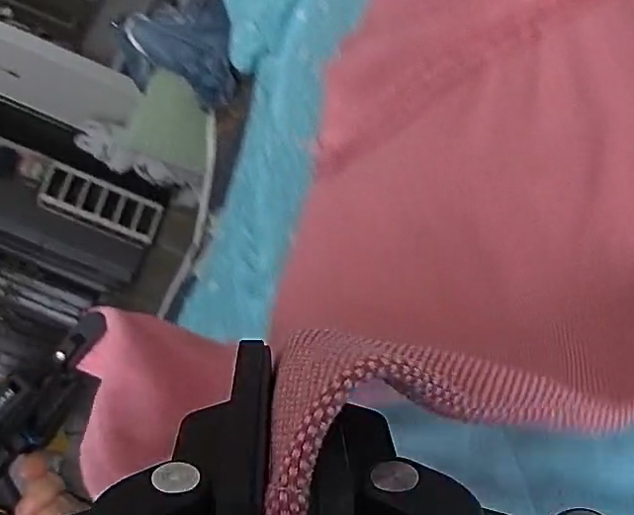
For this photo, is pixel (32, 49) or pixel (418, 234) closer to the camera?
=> Pixel (418, 234).
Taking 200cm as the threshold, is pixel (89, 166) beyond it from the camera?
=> Yes.
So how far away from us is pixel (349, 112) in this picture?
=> 48.5cm.
